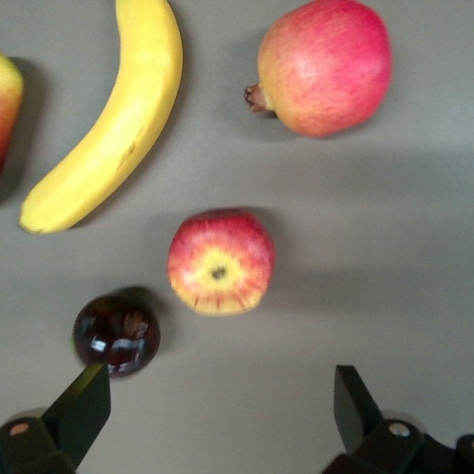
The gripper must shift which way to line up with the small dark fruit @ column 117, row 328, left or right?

left

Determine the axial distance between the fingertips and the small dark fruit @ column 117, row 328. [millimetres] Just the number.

94

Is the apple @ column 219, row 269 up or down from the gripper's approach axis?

up

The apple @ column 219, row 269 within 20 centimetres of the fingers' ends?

Yes.

